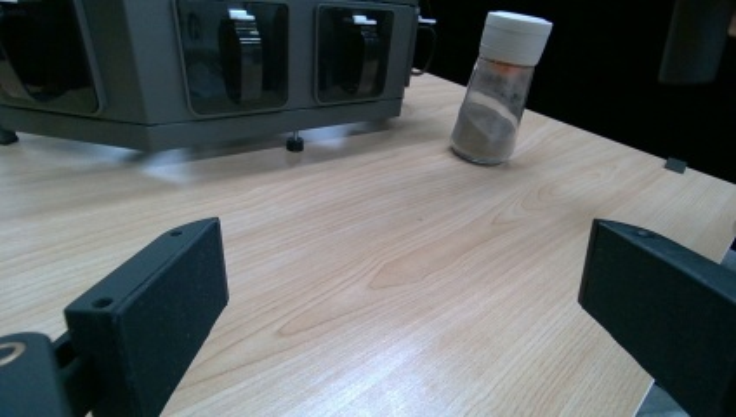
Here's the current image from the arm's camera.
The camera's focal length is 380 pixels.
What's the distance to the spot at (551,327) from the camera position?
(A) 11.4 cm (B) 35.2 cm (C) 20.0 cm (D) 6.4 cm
(C) 20.0 cm
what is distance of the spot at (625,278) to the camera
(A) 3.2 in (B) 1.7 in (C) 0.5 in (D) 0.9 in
(A) 3.2 in
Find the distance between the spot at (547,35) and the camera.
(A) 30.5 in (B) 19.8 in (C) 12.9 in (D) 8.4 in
(C) 12.9 in
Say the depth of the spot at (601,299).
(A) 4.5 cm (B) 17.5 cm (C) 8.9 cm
(C) 8.9 cm
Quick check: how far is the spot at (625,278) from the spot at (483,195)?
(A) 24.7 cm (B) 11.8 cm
(A) 24.7 cm
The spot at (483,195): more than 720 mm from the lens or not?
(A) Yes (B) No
(B) No
